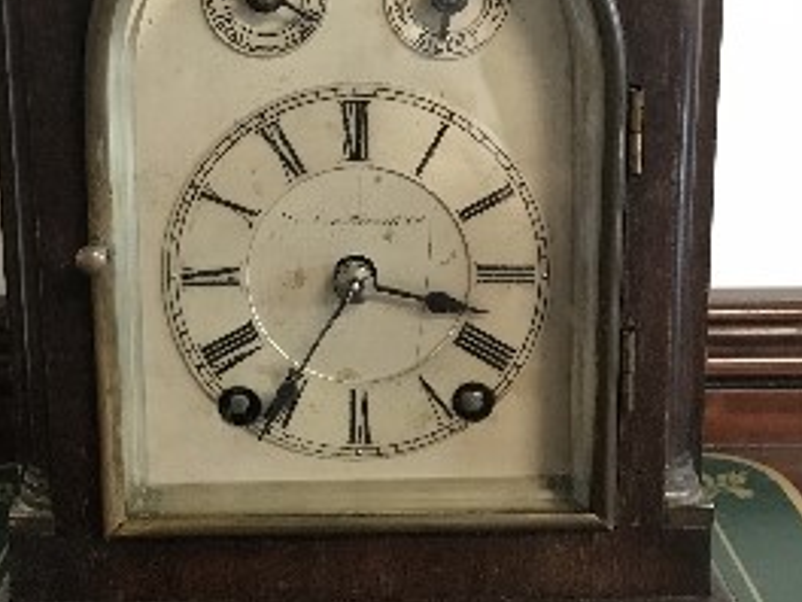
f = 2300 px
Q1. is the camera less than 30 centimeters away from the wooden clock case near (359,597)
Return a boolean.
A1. false

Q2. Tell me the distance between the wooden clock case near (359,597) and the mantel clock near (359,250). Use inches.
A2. The mantel clock near (359,250) lies at a distance from the wooden clock case near (359,597) of about 4.2 inches.

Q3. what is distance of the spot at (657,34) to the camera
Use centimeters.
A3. The z-distance from the camera to the spot at (657,34) is 67.5 centimeters.

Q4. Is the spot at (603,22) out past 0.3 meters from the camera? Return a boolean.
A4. true

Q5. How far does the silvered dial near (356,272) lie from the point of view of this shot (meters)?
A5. Looking through the camera, the silvered dial near (356,272) is about 0.690 meters away.

